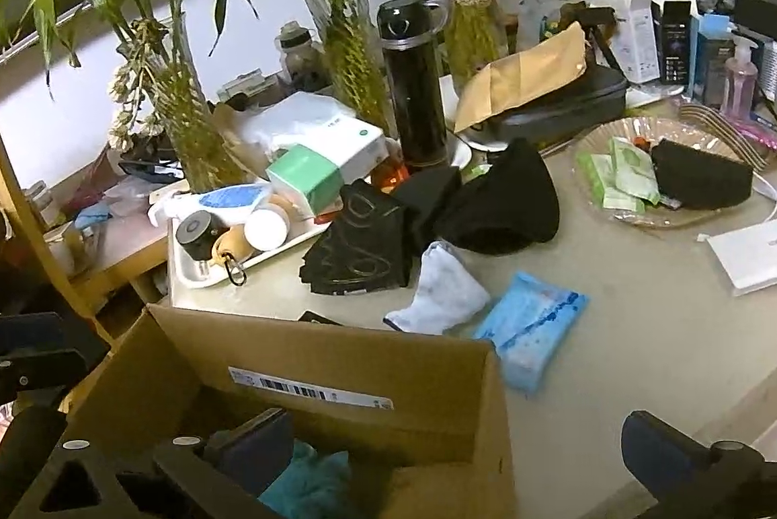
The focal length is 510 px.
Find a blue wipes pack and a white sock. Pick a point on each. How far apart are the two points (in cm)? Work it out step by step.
Blue wipes pack: pixel (531, 327), depth ≈ 46.6 cm
White sock: pixel (437, 290), depth ≈ 45.8 cm
Difference in the image plane ≈ 9.3 cm
Depth difference = 46.6 - 45.8 = 0.8 cm
Distance = √(difference in the image plane² + depth difference²) = √(9.3² + 0.8²) = 9.3 cm
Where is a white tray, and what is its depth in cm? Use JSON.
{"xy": [198, 277], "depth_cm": 60.0}
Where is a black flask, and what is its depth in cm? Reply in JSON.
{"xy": [413, 88], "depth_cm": 59.6}
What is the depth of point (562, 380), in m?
0.444
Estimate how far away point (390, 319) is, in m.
0.478
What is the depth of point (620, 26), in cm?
73.7
